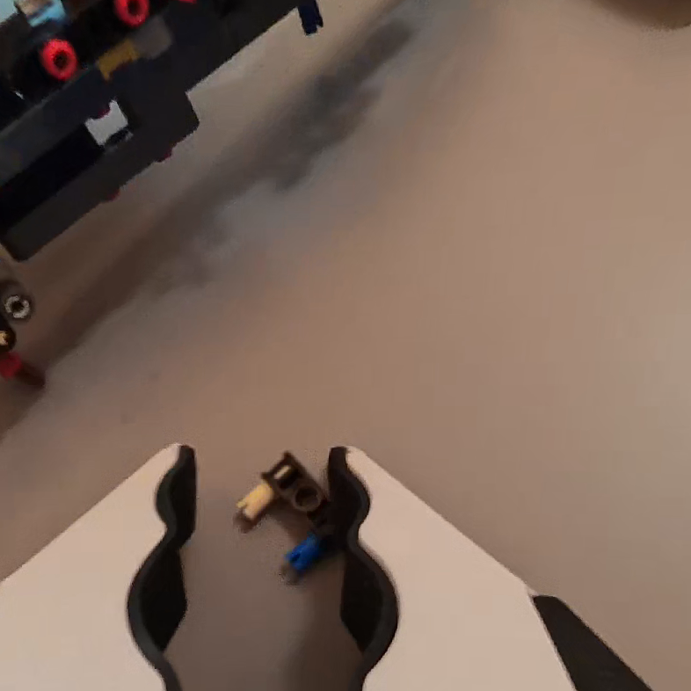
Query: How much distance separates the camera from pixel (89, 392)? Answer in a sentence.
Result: In camera coordinates, pixel (89, 392) has a depth of 17.3 cm.
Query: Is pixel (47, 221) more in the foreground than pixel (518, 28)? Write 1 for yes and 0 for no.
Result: 1
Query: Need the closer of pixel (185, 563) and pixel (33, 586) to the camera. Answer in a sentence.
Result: Depth-wise, of pixel (185, 563) and pixel (33, 586), the nearer is pixel (33, 586).
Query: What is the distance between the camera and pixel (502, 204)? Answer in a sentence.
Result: The distance from the camera to pixel (502, 204) comes out to 17.7 cm.
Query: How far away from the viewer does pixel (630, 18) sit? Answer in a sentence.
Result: Looking through the camera, pixel (630, 18) is about 19.3 cm away.
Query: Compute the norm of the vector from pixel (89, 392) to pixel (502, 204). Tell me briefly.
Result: Straight-line distance, pixel (89, 392) to pixel (502, 204): 10.6 cm.
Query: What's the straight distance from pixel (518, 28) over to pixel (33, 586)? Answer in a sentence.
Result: Measured point to point, pixel (518, 28) and pixel (33, 586) are 17.0 cm apart.
